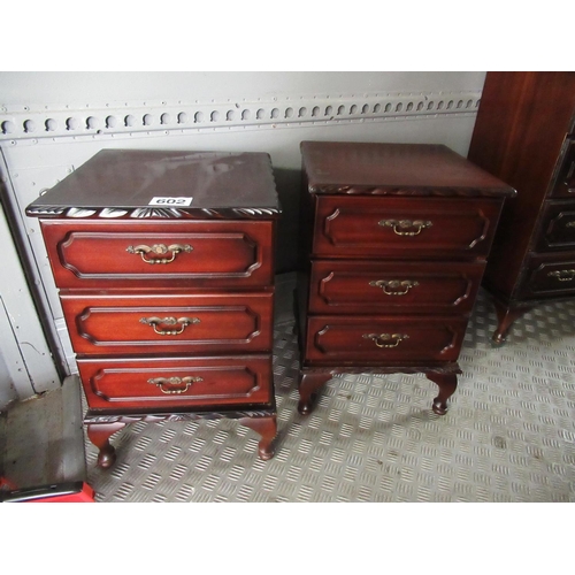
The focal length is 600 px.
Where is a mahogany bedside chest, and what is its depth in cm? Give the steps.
Pixel: (167, 288)
Edge pixels: (146, 152), (188, 419)
Size in the image = sqrt((188 - 146)^2 + (419 - 152)^2) = 270 px
True size: about 51.1 cm
Distance = focal length * true size / size in the image = 600 * 51.1 / 270 = 113.6 cm
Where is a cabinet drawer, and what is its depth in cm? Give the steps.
Pixel: (159, 254)
Edge pixels: (48, 252), (271, 254)
Size in the image = sqrt((271 - 48)^2 + (254 - 252)^2) = 223 px
True size: about 40.1 cm
Distance = focal length * true size / size in the image = 600 * 40.1 / 223 = 107.9 cm
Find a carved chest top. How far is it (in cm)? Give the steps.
Pixel: (165, 186)
Edge pixels: (27, 209), (273, 182)
Size in the image = sqrt((273 - 27)^2 + (209 - 182)^2) = 247 px
True size: about 46.4 cm
Distance = focal length * true size / size in the image = 600 * 46.4 / 247 = 112.7 cm
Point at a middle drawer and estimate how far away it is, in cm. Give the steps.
Pixel: (168, 322)
Edge pixels: (67, 322), (269, 322)
Size in the image = 269 - 67 = 202 px
True size: about 38.9 cm
Distance = focal length * true size / size in the image = 600 * 38.9 / 202 = 115.5 cm
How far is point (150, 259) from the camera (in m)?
1.087
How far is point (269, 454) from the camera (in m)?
1.379
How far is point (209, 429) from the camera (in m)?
1.460
